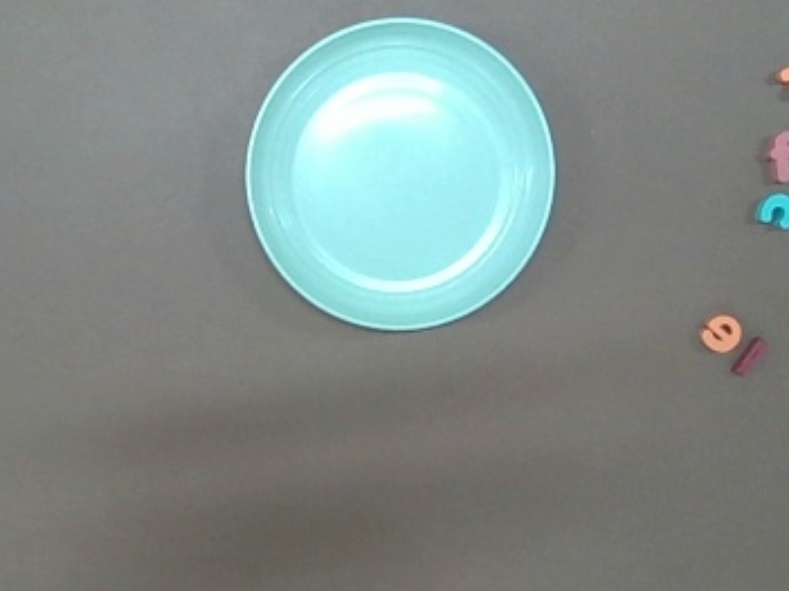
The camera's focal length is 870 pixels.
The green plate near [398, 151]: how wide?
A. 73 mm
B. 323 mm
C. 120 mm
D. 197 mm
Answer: D. 197 mm
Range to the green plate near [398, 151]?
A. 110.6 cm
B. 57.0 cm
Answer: B. 57.0 cm
